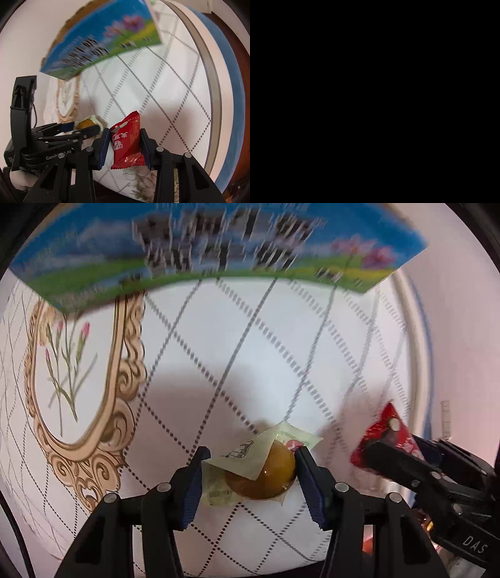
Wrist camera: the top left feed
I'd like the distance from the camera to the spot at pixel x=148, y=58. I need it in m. 0.165
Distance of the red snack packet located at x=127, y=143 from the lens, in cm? 9.8
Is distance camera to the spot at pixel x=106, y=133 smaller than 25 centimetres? yes
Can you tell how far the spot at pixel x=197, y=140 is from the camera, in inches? 4.5
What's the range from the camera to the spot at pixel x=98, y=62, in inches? 8.9
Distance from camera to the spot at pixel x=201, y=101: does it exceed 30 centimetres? no
